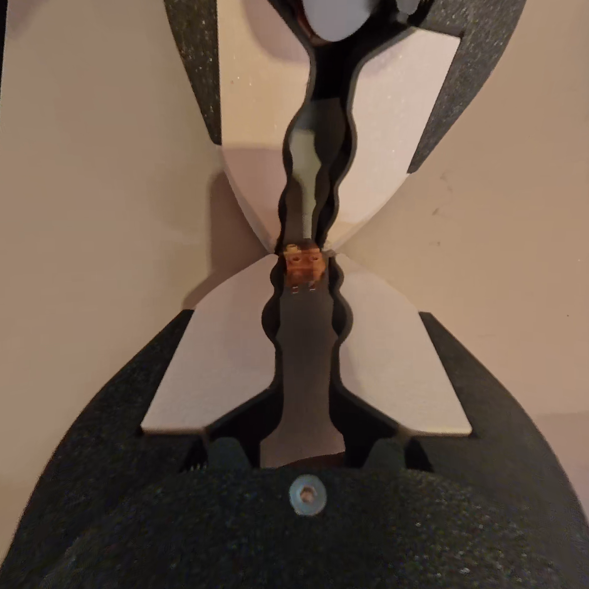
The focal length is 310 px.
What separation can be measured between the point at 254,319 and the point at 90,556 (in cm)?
5.7

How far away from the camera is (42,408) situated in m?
0.164

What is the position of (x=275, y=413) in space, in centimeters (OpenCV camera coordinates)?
(-0.4, 2.9, 7.8)

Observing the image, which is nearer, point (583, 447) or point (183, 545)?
point (183, 545)

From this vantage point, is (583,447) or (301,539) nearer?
(301,539)

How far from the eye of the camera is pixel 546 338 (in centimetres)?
16.3

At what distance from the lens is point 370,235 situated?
161mm

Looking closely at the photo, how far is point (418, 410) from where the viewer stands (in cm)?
6.7

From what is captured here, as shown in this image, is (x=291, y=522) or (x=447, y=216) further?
(x=447, y=216)

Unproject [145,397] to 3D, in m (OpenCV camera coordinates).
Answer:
(-0.033, 0.022, 0.071)

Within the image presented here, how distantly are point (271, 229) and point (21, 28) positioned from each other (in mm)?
170

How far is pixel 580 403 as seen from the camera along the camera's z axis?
0.164m

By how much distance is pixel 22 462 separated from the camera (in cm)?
16.5

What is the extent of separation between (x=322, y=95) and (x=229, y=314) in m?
0.132

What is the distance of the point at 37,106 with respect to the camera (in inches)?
6.24

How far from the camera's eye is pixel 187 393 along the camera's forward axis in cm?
7.1

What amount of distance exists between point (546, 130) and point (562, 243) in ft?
0.202

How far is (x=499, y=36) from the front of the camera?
3.20 inches

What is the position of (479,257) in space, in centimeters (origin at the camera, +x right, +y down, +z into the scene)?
(9.9, -2.0, 16.1)

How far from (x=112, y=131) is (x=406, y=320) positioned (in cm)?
17.0

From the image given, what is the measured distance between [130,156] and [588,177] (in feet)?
0.800
